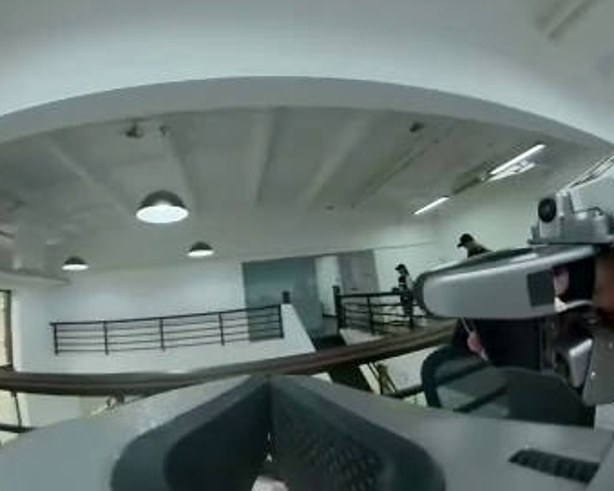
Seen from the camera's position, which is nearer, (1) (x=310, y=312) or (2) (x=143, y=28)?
(2) (x=143, y=28)

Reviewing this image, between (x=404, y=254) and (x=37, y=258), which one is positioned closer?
(x=37, y=258)

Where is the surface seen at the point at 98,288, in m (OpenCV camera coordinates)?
(-4.758, 1.038, 5.203)

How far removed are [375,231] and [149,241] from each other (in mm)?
5810

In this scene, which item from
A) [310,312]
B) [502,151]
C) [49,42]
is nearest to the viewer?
[49,42]

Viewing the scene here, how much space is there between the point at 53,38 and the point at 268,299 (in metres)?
6.350

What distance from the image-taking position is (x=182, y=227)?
6009mm

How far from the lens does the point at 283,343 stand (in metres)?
6.500

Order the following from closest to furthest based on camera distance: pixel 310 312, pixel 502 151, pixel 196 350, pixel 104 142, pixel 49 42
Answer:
1. pixel 49 42
2. pixel 104 142
3. pixel 502 151
4. pixel 196 350
5. pixel 310 312

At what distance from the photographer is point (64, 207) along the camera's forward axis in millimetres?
3905

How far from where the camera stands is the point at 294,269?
701.0cm

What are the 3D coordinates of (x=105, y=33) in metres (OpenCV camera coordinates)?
(-0.958, -1.070, 0.929)

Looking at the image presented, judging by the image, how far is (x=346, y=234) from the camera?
23.819 feet

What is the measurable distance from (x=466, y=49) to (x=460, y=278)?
219.3 centimetres

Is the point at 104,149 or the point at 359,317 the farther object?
the point at 359,317

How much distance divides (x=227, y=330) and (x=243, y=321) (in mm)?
451

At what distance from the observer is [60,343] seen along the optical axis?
4654 millimetres

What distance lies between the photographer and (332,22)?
125.7cm

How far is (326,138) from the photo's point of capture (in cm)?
425.1

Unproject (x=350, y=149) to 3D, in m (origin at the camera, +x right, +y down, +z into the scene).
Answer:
(0.763, -1.629, 4.558)

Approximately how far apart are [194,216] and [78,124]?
17.672ft

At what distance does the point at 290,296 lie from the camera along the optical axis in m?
6.872

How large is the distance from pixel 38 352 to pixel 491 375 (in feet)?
24.407
